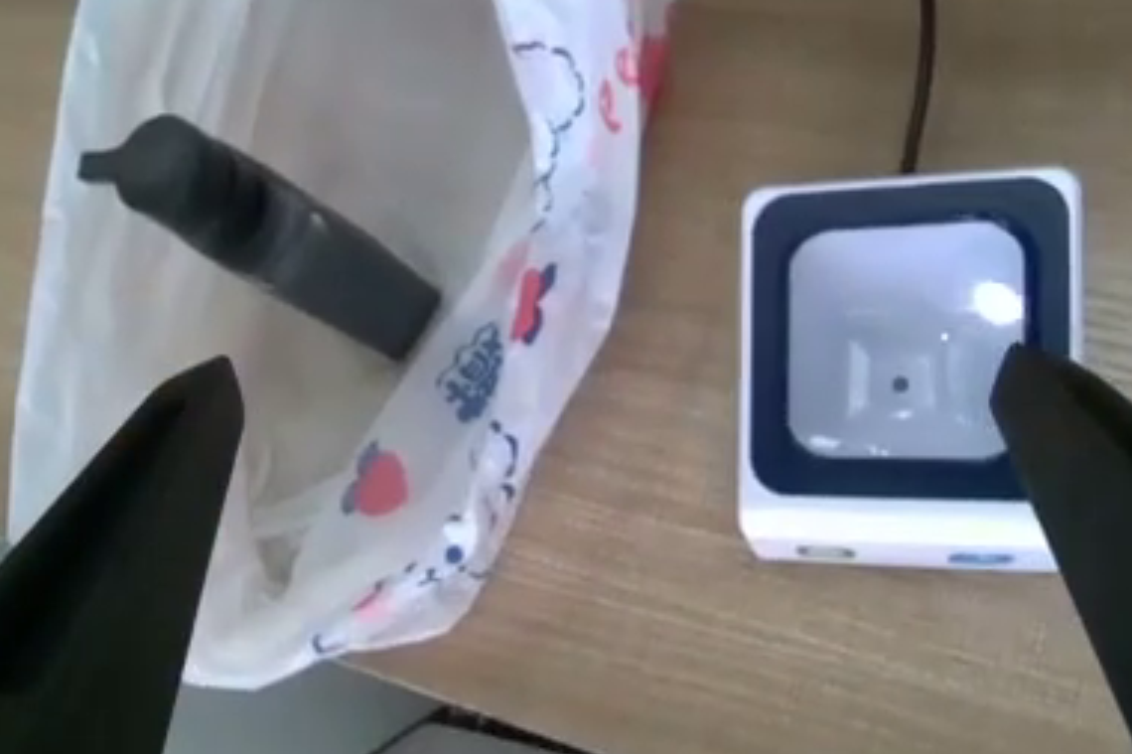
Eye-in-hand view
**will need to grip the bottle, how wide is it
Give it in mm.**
I'd estimate 34 mm.

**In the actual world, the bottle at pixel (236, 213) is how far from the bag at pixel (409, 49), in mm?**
Best guess: 158 mm.

